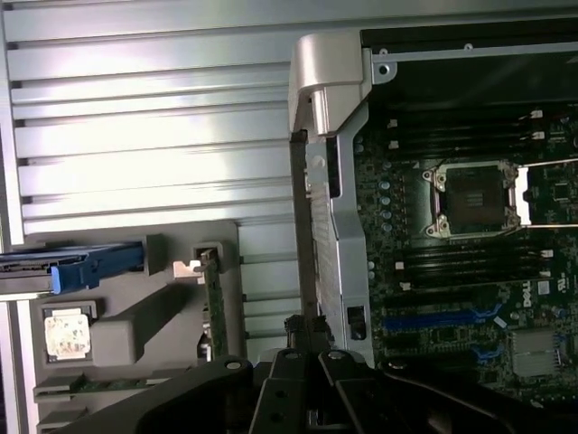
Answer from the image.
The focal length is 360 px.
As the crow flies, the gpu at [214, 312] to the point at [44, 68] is 31.1 cm.
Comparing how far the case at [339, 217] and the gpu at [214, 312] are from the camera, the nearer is the case.
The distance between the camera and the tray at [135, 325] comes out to 23.4 cm.
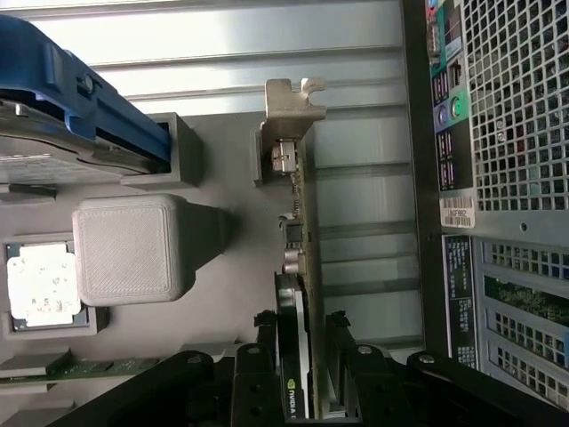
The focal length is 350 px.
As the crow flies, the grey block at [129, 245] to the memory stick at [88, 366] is 17.5 cm.
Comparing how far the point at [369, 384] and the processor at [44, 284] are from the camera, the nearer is the point at [369, 384].
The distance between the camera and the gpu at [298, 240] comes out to 15.4 cm.
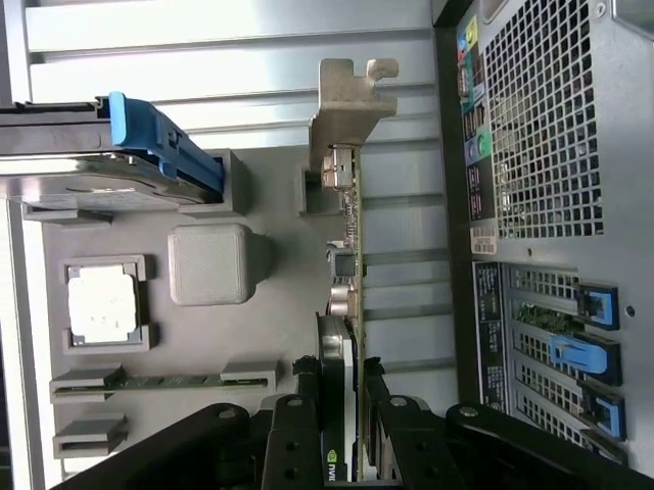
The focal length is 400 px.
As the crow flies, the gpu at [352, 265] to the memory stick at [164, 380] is 19.1 cm.
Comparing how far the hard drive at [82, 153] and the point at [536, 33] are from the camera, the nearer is the hard drive at [82, 153].
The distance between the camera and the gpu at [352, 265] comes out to 14.6 cm.
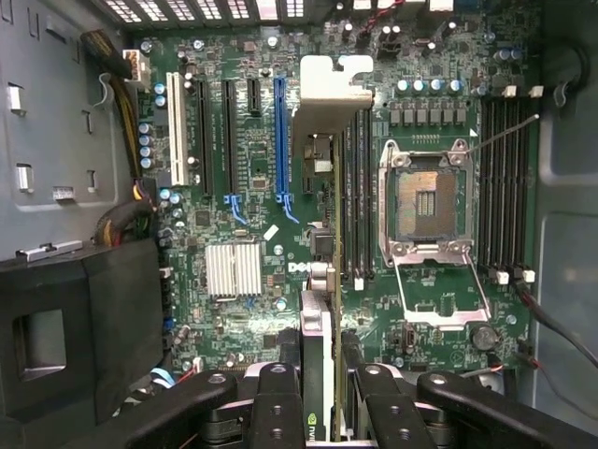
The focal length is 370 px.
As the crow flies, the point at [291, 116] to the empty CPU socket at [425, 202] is 12.8 cm.
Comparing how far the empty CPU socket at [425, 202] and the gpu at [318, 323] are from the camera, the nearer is the gpu.
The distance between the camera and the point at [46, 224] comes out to 19.7 cm.
